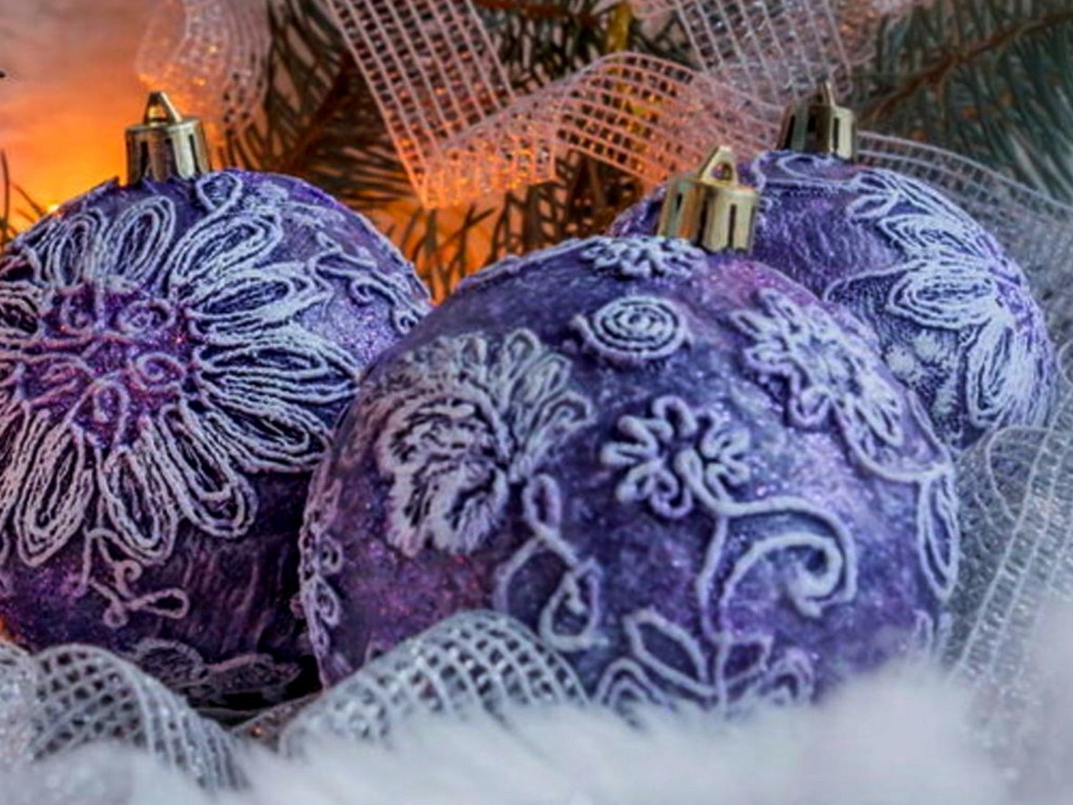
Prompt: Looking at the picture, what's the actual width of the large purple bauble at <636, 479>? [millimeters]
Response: 73 mm

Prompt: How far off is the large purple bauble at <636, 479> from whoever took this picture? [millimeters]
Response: 359 mm

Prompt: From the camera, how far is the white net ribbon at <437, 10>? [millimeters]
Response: 517 mm

